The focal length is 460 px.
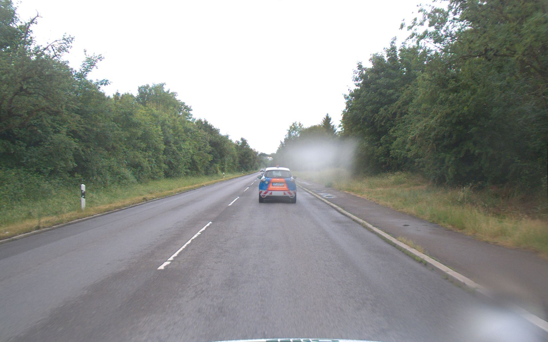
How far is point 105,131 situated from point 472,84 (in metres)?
19.9

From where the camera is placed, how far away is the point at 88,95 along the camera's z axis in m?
26.2

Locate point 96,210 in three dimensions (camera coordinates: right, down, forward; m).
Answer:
(-6.64, 1.48, 16.83)

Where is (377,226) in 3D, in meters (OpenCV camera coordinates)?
(2.57, 1.44, 12.01)

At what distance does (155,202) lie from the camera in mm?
22230

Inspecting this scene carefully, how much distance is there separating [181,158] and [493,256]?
48.4m

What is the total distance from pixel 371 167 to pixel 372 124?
5.22m

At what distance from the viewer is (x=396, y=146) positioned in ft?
98.2

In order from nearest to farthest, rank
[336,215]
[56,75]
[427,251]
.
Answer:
[427,251] < [336,215] < [56,75]

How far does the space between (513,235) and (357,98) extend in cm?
2734

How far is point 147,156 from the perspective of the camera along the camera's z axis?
39.7m

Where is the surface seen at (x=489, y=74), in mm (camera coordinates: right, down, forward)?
(9025, -3828, 19714)

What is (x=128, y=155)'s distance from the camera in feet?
120

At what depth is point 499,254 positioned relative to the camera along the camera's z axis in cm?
793

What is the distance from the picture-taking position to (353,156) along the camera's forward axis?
3587 centimetres

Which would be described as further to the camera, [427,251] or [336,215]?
[336,215]

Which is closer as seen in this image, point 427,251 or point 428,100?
point 427,251

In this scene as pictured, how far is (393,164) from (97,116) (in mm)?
19527

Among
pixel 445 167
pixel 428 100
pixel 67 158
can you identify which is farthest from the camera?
pixel 428 100

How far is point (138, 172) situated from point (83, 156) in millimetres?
11385

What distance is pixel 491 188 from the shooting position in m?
20.1

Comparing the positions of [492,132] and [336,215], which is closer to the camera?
[336,215]

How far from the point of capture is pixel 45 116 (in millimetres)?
22489
